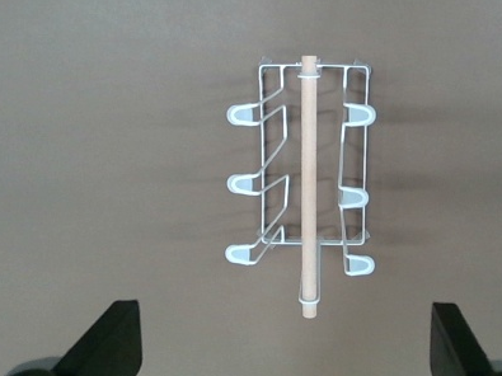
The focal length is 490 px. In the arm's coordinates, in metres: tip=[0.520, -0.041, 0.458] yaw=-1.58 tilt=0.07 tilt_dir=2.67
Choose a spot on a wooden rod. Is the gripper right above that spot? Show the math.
Wooden rod: pixel (308, 61)
Spot straight below the gripper: (315, 167)
Gap right in the image ≈ -0.005 m
Gap up in the image ≈ 0.094 m
Image right, in the arm's axes = (cos(yaw), sin(yaw)) = (cos(-1.58), sin(-1.58)) = (-0.009, -1.000)
Image up, in the arm's axes = (-sin(yaw), cos(yaw)) = (1.000, -0.009)
Move = gap right × image right + gap up × image up = -0.005 × (-0.009, -1.000) + 0.094 × (1.000, -0.009) = (0.094, 0.004) m
Goal = tip + move = (0.520, -0.041) + (0.094, 0.004) = (0.614, -0.037) m
Length of the move = √(0.094² + 0.004²) = 0.094 m
Lined up (within 0.02 m)? 0.094 ≥ 0.02, so no
